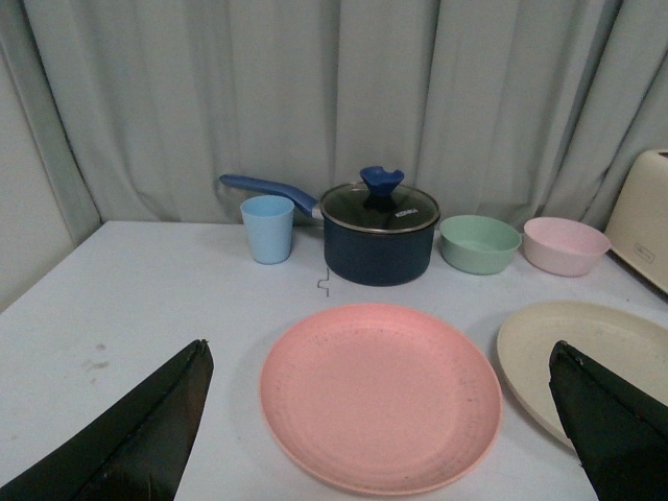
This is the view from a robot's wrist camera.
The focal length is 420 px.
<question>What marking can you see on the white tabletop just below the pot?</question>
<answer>A thin, dark, jagged line</answer>
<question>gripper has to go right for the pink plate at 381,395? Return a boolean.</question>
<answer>true</answer>
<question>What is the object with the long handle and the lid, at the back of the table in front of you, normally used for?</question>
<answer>Cooking food</answer>
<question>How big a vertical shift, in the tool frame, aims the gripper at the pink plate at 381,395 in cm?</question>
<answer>down 26.0 centimeters</answer>
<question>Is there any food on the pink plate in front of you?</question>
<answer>No, the pink plate is empty.</answer>
